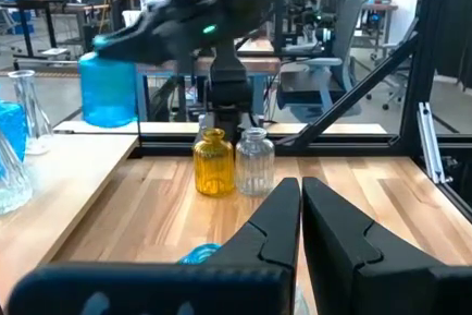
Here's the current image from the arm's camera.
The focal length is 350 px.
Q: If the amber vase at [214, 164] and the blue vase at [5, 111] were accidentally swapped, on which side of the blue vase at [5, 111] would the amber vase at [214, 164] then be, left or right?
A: left
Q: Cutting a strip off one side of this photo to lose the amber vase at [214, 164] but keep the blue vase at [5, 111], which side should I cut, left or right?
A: right
